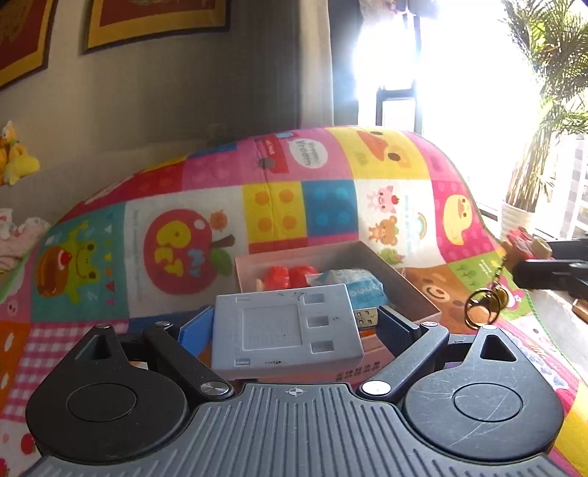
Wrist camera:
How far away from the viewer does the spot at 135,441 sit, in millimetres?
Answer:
37 mm
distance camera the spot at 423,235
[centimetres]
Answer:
53.4 cm
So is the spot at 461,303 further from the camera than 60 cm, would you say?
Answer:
Nope
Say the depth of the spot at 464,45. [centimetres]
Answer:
156.8 cm
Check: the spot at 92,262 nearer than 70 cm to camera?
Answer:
Yep
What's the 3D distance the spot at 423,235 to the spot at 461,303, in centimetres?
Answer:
20.0 cm
